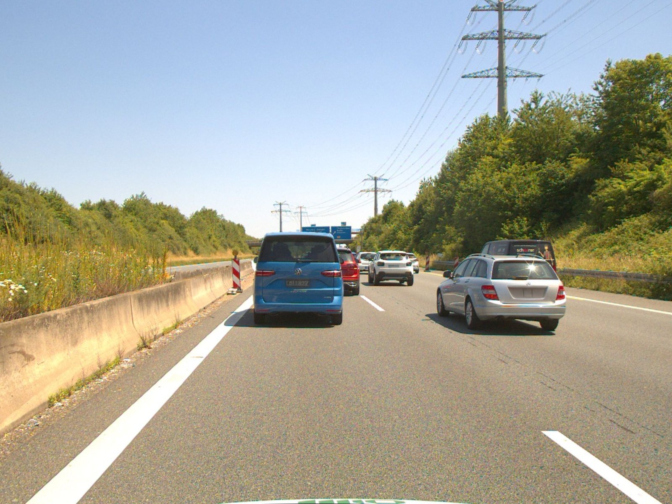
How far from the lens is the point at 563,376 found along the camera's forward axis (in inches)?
334

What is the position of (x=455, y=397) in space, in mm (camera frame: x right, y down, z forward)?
(1266, 1462, 7211)

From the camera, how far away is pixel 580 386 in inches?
307

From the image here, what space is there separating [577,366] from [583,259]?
24514mm

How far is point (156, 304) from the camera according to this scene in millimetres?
12201

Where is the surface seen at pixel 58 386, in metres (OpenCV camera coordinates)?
(-2.79, 1.29, 6.74)

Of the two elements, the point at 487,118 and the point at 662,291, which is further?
the point at 487,118

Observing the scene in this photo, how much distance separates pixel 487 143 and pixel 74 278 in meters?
68.4

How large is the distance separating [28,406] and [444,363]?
529 cm

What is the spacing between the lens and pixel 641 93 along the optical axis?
45910 millimetres

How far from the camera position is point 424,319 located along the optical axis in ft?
51.0

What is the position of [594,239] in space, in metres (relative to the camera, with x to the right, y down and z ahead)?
(14.80, -0.71, 39.40)

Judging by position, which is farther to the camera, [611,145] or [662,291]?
[611,145]

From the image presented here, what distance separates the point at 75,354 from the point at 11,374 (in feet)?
5.61

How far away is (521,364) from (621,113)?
40.5 meters

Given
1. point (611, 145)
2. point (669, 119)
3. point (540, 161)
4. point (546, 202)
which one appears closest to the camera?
point (669, 119)

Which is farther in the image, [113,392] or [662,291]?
[662,291]

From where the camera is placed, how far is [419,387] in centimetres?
752

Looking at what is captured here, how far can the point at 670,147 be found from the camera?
1605 inches

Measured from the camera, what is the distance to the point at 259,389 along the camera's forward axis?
743 cm

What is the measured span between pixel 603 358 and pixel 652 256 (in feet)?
67.4

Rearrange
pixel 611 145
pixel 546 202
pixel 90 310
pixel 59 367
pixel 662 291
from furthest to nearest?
pixel 546 202, pixel 611 145, pixel 662 291, pixel 90 310, pixel 59 367

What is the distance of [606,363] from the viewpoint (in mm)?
9504
